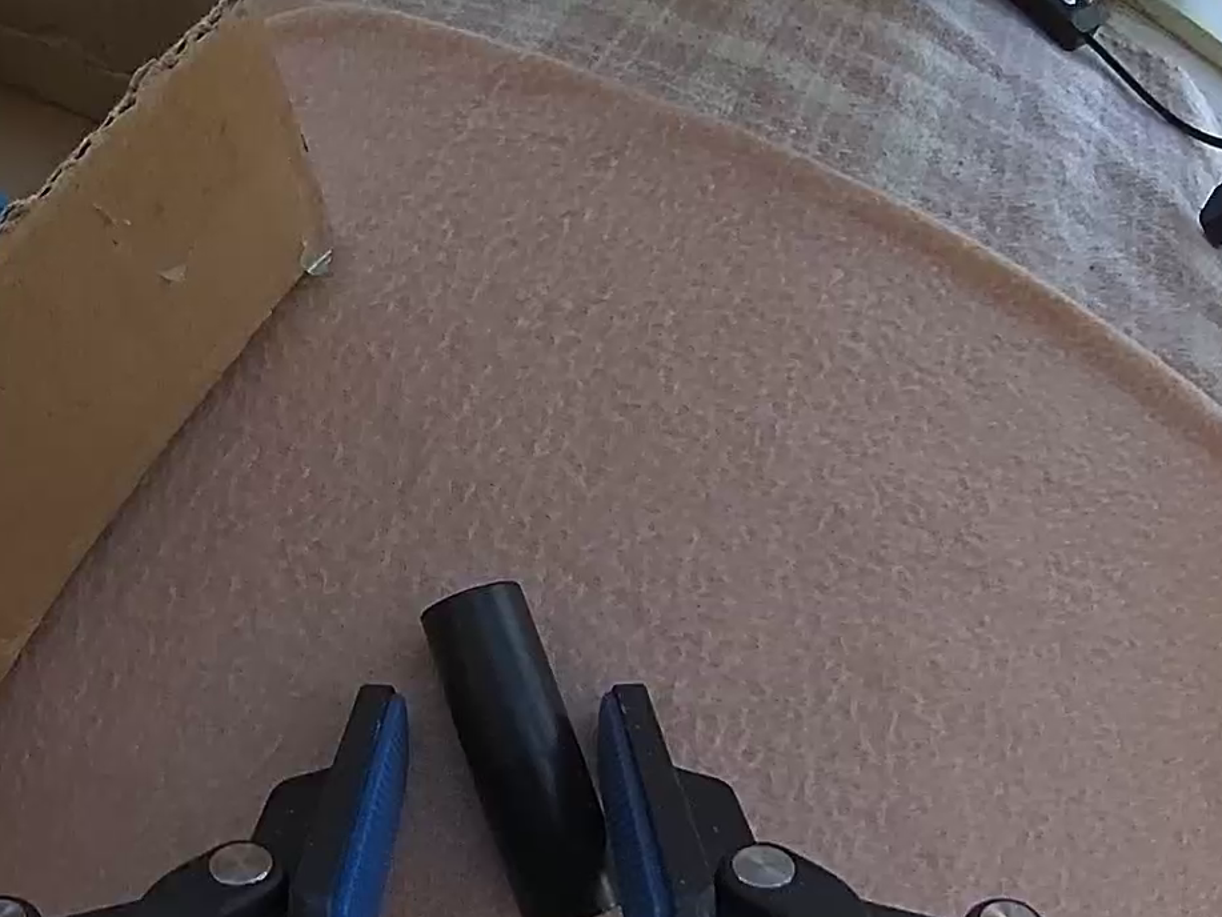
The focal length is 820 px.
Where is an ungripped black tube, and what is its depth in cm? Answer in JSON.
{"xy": [517, 759], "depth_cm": 11.5}
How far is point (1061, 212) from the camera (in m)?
0.162
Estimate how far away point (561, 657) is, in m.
0.131
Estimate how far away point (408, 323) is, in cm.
15.2
